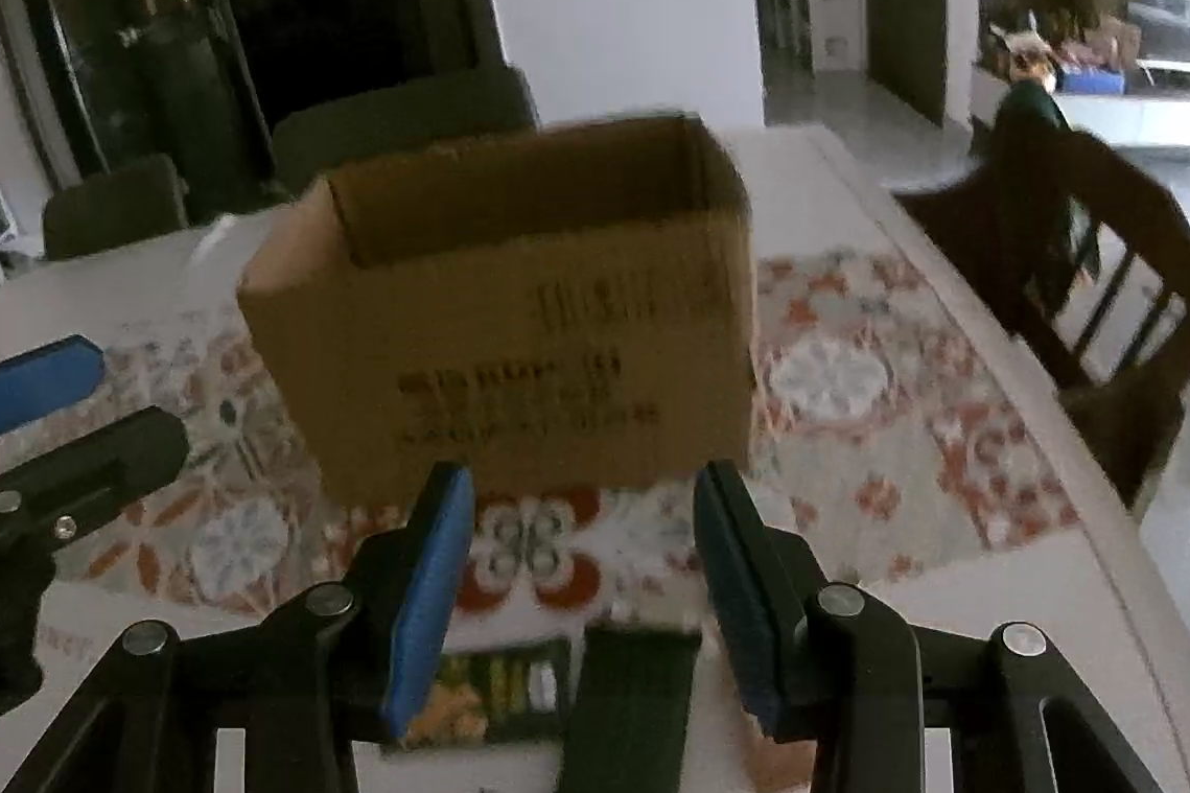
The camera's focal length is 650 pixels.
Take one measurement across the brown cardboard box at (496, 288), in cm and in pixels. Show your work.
Real span ≈ 20.4 cm
Edges: (478, 139), (521, 491)
Apparent span = √((521 - 478)² + (491 - 139)²) = 355 px
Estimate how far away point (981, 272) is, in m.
0.63
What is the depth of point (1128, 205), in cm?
40.3
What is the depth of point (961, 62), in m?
2.22
